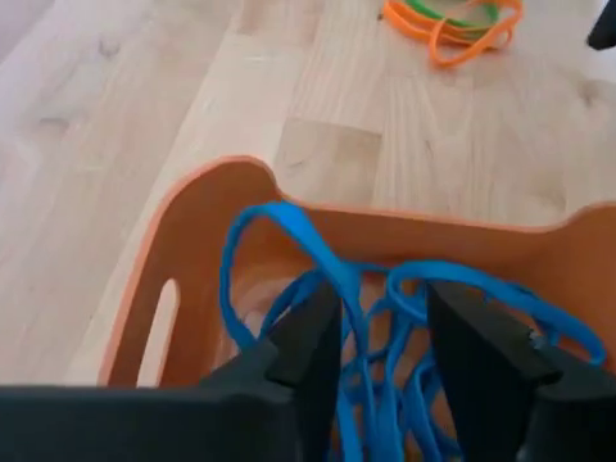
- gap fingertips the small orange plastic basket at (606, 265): 8 centimeters.
